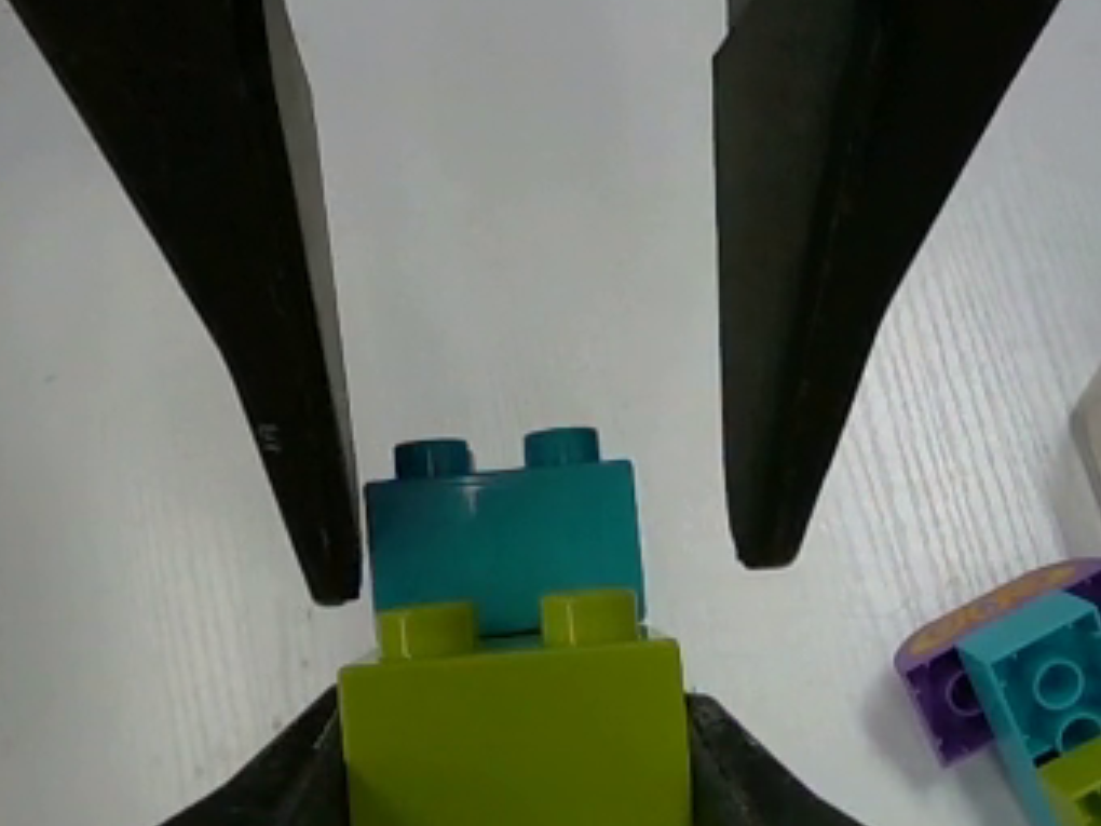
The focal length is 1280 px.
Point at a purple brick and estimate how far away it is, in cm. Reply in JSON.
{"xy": [930, 665], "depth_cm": 33.9}
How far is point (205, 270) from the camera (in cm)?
12.0
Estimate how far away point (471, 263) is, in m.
0.43
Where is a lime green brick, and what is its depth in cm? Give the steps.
Position in the image: (526, 746)
Opposite edges: (346, 742), (685, 714)
Size in pixels = sqrt((685 - 346)^2 + (742 - 714)^2) = 340 px
Real size: about 3.1 cm
Depth = focal length * real size / size in pixels = 1280 * 3.1 / 340 = 11.7 cm
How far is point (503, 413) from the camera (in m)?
0.41
